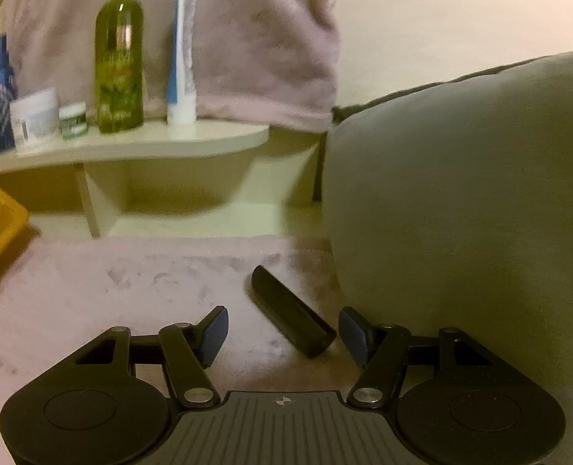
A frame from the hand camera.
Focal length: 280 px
camera to the spot at pixel [354, 49] distance pls
Answer in cm. A rough figure will do. About 26 cm
camera to the grey cushion at [457, 192] distance pls
Answer in cm. A rough figure will do. About 10 cm
camera to the spot at pixel [263, 382] distance pls
Answer in cm. A rough figure will do. About 15 cm
camera to the spot at pixel [215, 87] distance pls
Answer in cm. A rough figure will do. About 25 cm
camera to the spot at pixel [145, 134] distance pls
Answer in cm. A rough figure will do. About 21 cm
camera to the spot at pixel [51, 169] distance pls
Answer in cm. A rough figure will do. About 28 cm
Could you tell me how far apart the spot at pixel [215, 87] and the grey cushion at [457, 192] really are in cm? A rough figure will do. About 23 cm
What is the depth value of the spot at pixel [175, 114] in cm? A rough figure will do. About 23 cm
